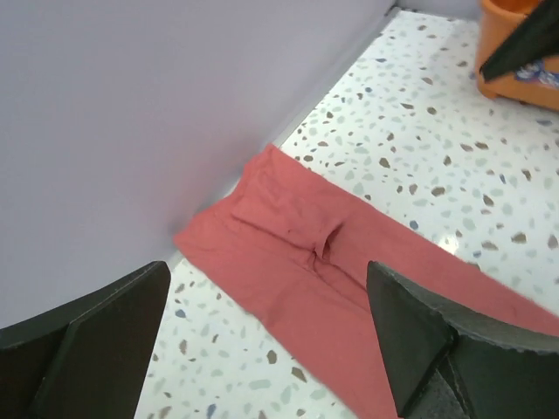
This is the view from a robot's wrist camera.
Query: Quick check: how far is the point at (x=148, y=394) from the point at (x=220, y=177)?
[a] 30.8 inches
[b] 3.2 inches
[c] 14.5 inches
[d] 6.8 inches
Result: c
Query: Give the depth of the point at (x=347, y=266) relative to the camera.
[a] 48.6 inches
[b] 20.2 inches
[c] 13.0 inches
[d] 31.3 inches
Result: b
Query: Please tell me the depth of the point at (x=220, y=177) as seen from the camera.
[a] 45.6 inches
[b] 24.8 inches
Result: b
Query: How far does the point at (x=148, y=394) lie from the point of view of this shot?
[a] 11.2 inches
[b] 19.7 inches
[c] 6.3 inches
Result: b
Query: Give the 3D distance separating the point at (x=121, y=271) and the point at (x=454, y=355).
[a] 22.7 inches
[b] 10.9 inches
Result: a
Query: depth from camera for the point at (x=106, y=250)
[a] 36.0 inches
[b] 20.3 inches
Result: b
